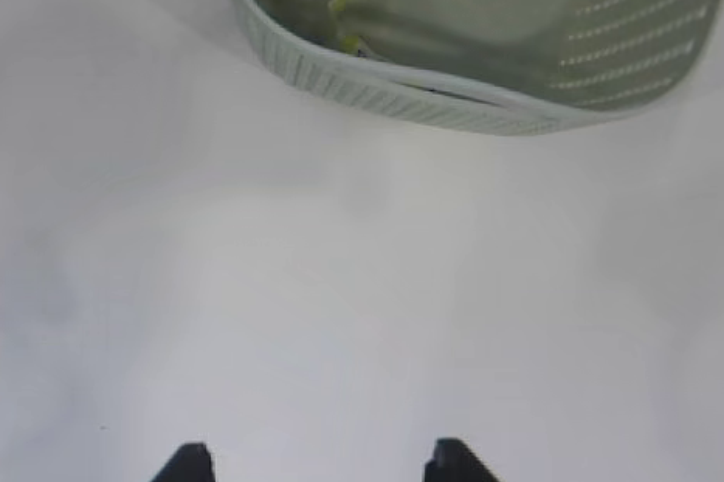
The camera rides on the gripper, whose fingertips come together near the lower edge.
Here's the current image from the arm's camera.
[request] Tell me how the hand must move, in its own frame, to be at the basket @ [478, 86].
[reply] right by 48 millimeters, up by 40 millimeters, forward by 121 millimeters
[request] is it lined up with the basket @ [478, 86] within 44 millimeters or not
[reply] no
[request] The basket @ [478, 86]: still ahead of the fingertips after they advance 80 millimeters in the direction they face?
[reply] yes
